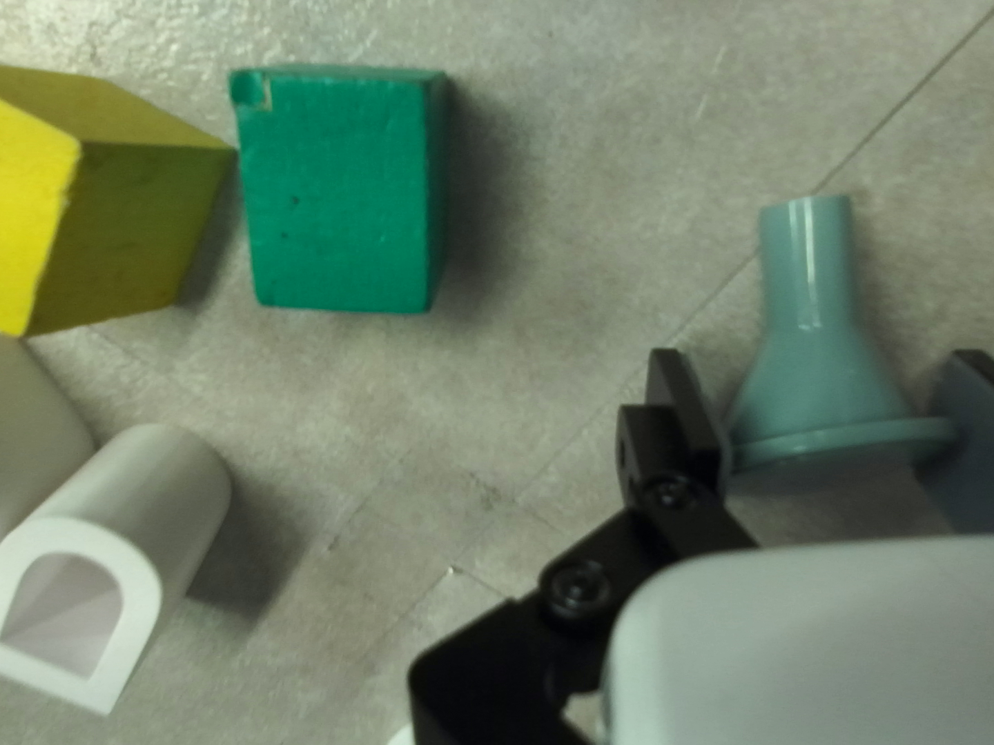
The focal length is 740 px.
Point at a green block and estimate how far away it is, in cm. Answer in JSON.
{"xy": [344, 148], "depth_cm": 12.2}
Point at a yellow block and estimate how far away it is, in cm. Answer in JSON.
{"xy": [44, 179], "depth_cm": 12.1}
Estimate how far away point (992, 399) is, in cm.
13.5
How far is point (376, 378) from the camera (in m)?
0.175
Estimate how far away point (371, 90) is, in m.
0.118
